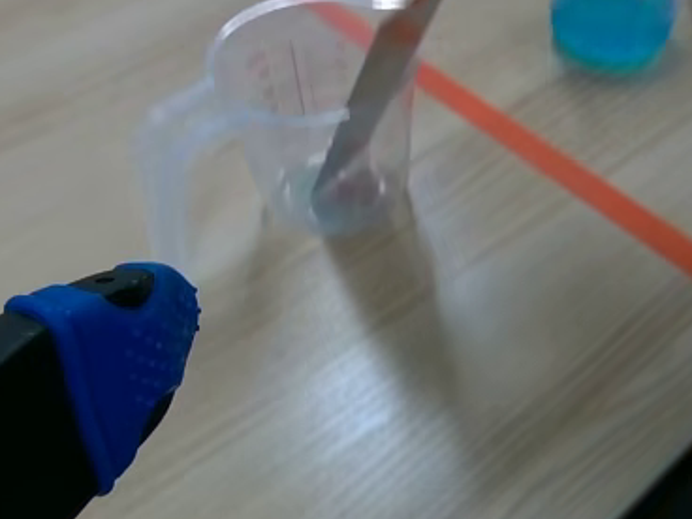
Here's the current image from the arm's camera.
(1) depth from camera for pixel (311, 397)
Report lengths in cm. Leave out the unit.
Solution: 31.4
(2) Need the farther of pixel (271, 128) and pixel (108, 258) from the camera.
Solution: pixel (108, 258)
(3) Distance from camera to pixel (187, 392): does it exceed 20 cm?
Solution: Yes
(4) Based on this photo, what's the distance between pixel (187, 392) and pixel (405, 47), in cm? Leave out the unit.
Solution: 16.9
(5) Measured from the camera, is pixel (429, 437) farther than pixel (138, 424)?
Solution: Yes
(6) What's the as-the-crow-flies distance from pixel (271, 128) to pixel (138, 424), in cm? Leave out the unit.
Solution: 21.0
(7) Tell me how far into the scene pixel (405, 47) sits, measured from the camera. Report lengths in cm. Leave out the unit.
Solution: 28.6
